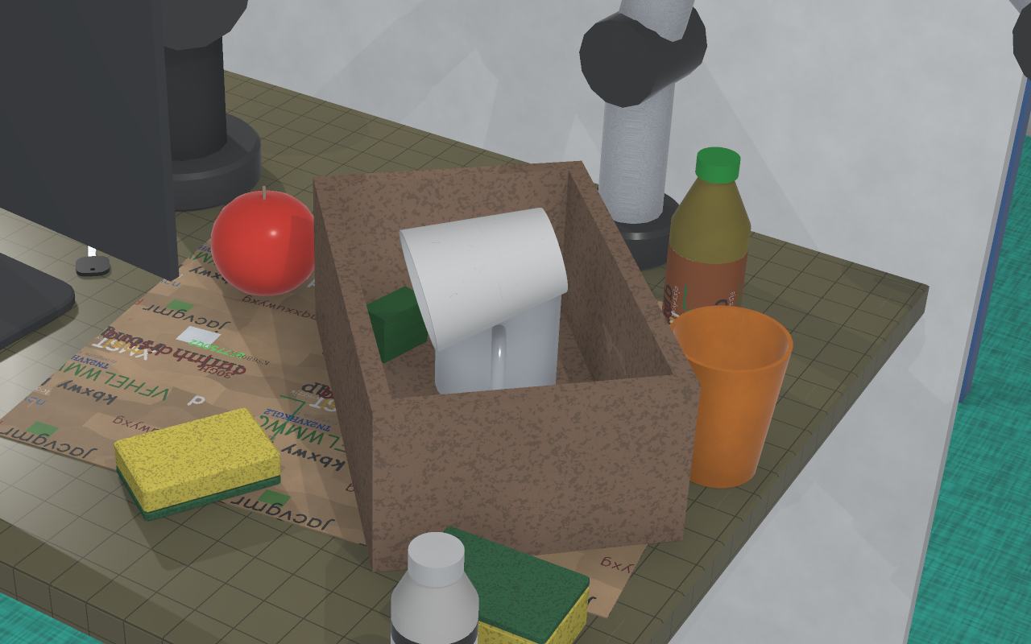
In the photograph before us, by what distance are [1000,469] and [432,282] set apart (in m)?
1.561

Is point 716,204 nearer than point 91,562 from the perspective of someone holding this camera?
No

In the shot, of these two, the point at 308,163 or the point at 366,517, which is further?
the point at 308,163

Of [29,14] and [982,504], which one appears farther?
[982,504]

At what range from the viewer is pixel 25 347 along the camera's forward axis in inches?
51.08

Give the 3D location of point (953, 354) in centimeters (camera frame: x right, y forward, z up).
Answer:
(39.3, 159.7, -2.9)

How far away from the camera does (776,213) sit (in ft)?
5.337

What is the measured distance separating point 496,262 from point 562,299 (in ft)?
0.758

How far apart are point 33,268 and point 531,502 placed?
49.5 cm

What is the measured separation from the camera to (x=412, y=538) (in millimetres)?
1092

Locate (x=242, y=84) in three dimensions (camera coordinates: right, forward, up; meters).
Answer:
(-0.260, 1.695, 0.226)

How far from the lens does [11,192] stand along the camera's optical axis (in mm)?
1200

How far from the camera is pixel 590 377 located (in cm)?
128.9

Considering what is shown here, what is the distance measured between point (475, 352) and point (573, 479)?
0.158m

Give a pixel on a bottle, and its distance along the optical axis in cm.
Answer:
(435, 595), 94.1 cm

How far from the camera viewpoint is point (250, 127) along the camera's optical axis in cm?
154.0

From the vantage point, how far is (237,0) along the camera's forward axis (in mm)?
1410

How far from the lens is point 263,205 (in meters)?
1.334
